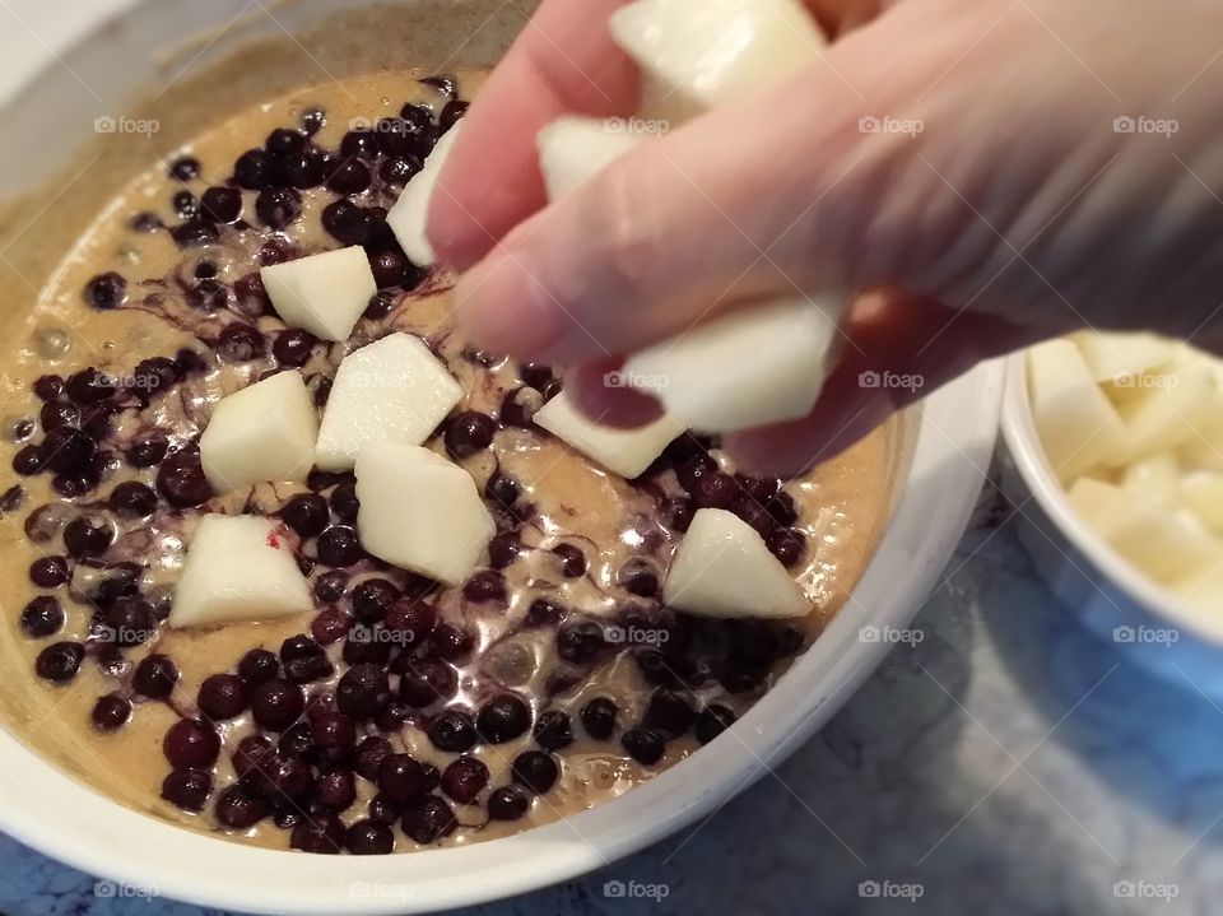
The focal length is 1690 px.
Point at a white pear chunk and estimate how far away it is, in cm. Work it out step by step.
Position in the image: (742, 364)
Edge pixels: (629, 385), (833, 342)
Size in the image = √((833 - 629)² + (385 - 342)²) = 208 px
Physical size ≈ 3.5 cm
Distance from the camera = focal length · physical size / size in the image = 1690 · 3.5 / 208 = 28.4 cm
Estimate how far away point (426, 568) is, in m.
0.405
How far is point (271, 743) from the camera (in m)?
0.394
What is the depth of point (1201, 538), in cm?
39.2
